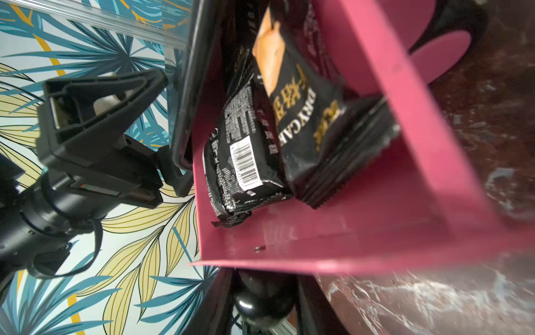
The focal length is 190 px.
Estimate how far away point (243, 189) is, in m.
0.092
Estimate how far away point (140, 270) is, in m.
0.541
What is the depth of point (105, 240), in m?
0.508
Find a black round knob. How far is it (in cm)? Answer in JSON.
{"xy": [260, 301], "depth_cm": 7.6}
